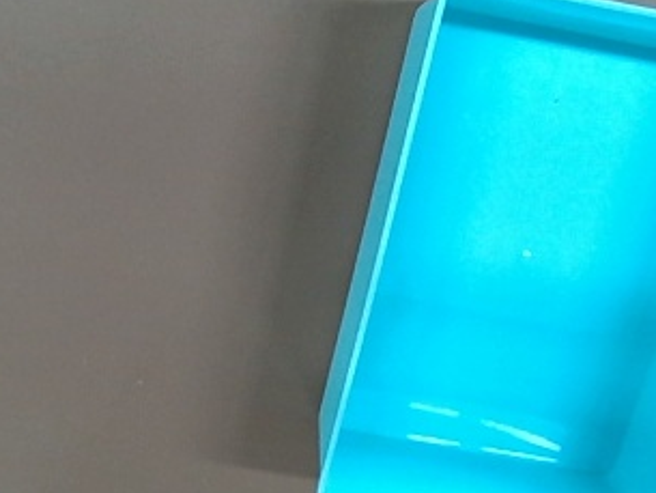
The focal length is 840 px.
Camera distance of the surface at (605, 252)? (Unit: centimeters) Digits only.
60.1
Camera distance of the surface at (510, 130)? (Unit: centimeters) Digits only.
57.3
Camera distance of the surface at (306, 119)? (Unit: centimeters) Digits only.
55.6
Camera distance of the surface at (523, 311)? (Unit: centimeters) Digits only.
60.6
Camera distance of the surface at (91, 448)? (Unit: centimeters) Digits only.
59.6
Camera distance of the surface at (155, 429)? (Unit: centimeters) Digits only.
59.8
